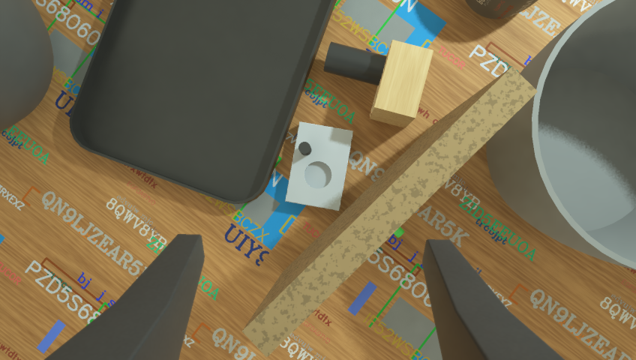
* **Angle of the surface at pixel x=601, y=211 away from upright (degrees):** 90
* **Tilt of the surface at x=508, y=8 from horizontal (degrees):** 87
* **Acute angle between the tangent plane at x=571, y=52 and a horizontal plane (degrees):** 79
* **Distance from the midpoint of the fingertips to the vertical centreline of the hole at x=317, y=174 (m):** 0.039
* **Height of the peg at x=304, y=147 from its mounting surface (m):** 0.022
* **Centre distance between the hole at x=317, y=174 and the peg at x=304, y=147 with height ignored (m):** 0.028
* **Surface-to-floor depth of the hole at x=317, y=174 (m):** 0.006
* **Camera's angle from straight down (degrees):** 3
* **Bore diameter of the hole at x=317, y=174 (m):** 0.028
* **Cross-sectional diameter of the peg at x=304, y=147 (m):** 0.012
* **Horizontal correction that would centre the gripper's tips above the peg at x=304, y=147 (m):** 0.067
